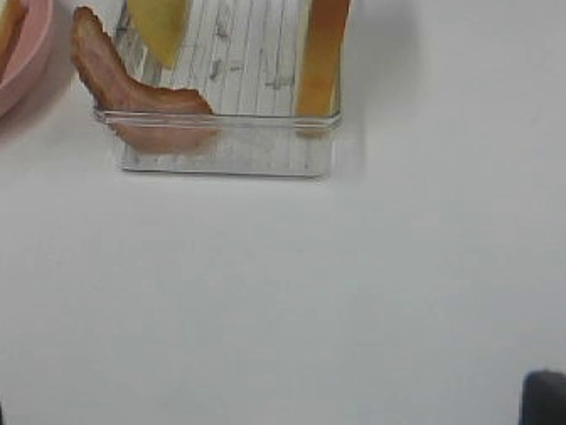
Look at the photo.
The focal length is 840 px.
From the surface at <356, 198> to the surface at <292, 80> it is 104 mm.
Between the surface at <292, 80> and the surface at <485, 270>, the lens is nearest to the surface at <485, 270>.
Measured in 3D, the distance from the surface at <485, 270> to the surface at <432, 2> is 226 mm.
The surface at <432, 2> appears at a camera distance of 580 mm.
